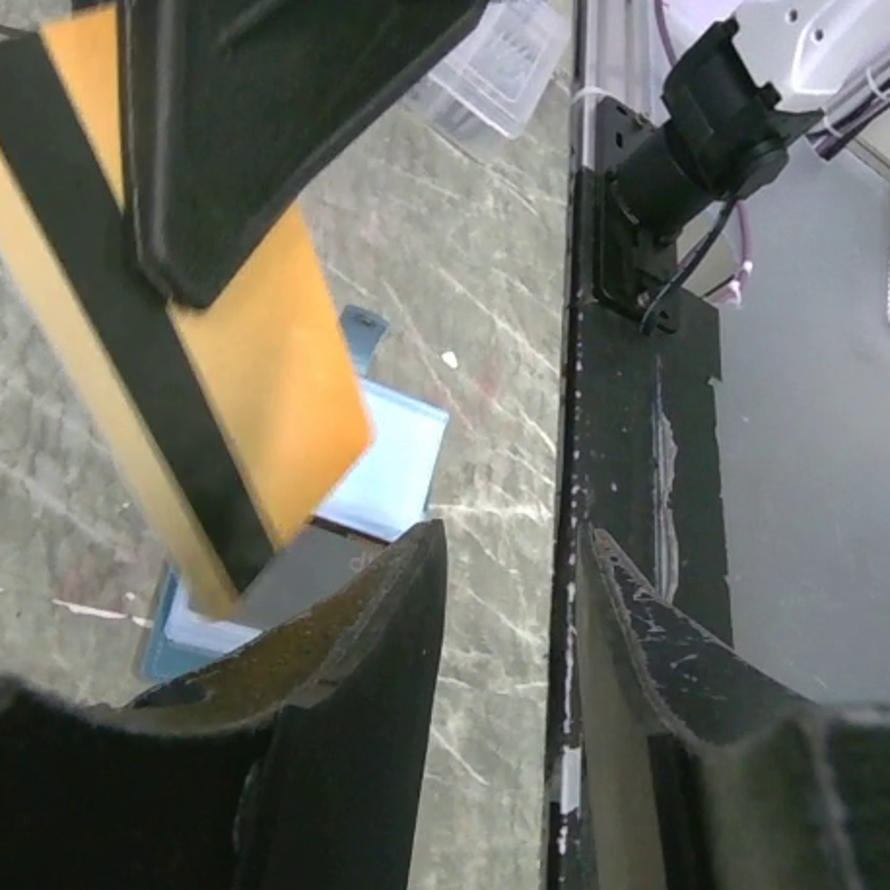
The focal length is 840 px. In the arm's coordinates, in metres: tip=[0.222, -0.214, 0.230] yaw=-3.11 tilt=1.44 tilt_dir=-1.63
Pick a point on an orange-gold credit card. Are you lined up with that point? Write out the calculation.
Orange-gold credit card: pixel (216, 387)
Spot straight below the gripper: (200, 743)
Error right in the image ≈ -0.055 m
Error up in the image ≈ 0.012 m
Image right, in the arm's axes = (cos(yaw), sin(yaw)) = (cos(-3.11), sin(-3.11)) = (-1.000, -0.032)
Image up, in the arm's axes = (-sin(yaw), cos(yaw)) = (0.032, -1.000)
Move = error right × image right + error up × image up = -0.055 × (-1.000, -0.032) + 0.012 × (0.032, -1.000) = (0.055, -0.010) m
Goal = tip + move = (0.222, -0.214) + (0.055, -0.010) = (0.277, -0.224) m
Length of the move = √(0.055² + (-0.010)²) = 0.056 m
Lined up (within 0.02 m)? 0.056 ≥ 0.02, so no
